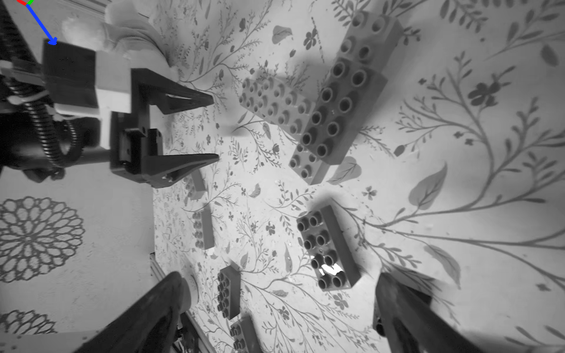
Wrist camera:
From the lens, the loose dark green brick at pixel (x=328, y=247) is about 17.2 cm away.
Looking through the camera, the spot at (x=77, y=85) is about 18.1 cm away.
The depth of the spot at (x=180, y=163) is 24.5 cm.
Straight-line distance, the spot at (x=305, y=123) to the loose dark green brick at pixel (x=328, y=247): 10.3 cm.
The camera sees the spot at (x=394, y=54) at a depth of 14.4 cm.
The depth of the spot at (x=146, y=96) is 23.6 cm.
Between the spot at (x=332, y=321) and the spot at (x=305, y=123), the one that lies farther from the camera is the spot at (x=332, y=321).
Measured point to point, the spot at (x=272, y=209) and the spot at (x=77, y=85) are 22.2 cm apart.
